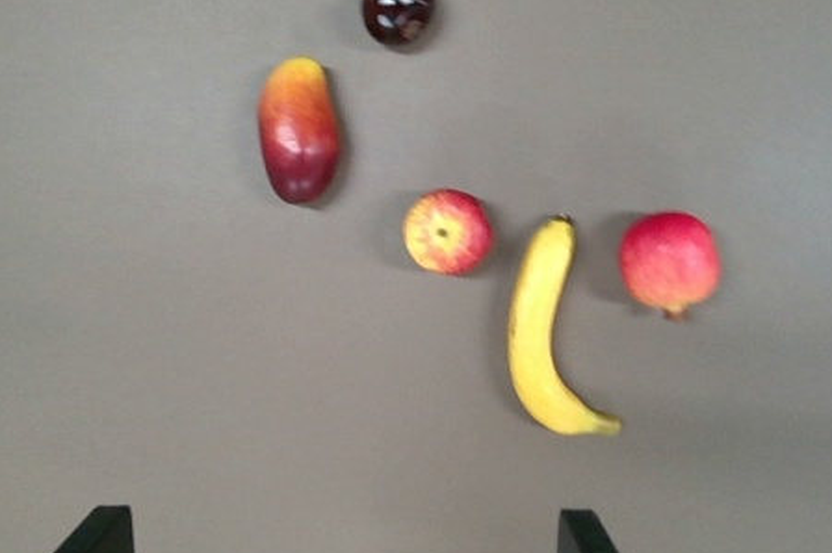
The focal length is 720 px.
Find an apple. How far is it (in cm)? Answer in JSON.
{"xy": [448, 225], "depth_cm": 56.7}
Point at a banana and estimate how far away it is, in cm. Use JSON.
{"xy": [539, 386], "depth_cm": 60.0}
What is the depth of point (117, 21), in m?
0.65
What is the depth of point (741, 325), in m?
0.61
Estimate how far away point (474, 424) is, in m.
0.65
